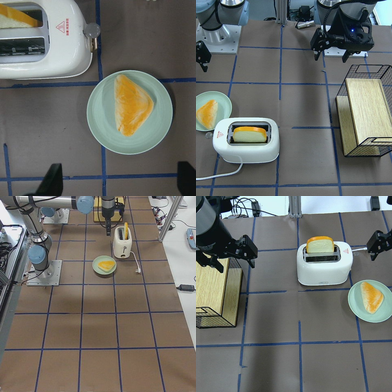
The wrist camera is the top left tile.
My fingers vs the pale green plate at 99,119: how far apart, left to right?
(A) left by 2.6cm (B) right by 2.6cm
A
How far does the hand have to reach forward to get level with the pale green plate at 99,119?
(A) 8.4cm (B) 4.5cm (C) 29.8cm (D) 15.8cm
C
